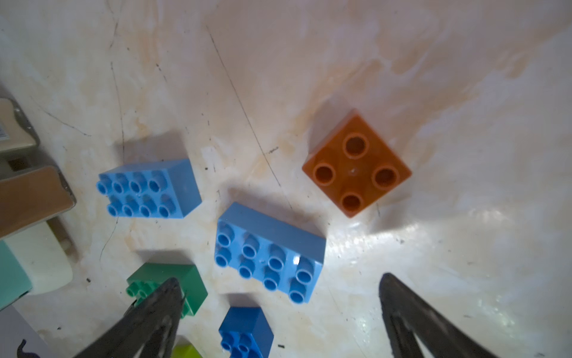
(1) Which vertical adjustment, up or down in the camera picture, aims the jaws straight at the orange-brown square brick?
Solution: Up.
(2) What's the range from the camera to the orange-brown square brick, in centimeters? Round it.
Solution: 8cm.
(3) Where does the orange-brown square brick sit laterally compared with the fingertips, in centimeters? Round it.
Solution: Right: 3cm.
